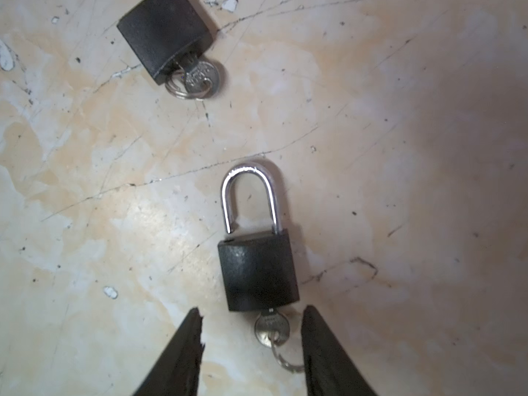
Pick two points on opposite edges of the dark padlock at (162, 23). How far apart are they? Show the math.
Physical size: about 3.1 cm
Endpoints: (130, 47), (190, 4)
Size in the image = sqrt((190 - 130)^2 + (47 - 4)^2) = 74 px
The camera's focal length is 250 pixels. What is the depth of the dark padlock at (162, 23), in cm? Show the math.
Distance = focal length * physical size / size in the image = 250 * 3.1 / 74 = 10.5 cm
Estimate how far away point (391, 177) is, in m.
0.108
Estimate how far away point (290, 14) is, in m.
0.111
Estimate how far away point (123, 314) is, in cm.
12.5
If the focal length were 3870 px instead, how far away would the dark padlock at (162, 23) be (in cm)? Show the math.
Distance = focal length * physical size / size in the image = 3870 * 3.1 / 74 = 162.1 cm
